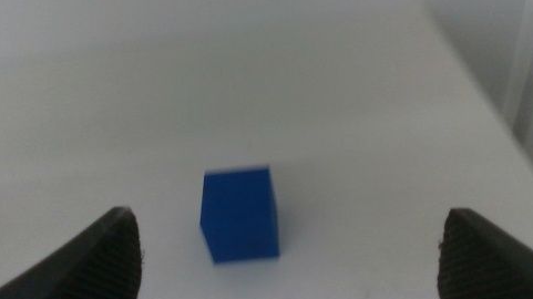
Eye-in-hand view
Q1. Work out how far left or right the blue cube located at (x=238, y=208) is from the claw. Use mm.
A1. 24mm left.

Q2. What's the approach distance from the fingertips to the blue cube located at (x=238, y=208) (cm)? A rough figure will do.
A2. 20cm.

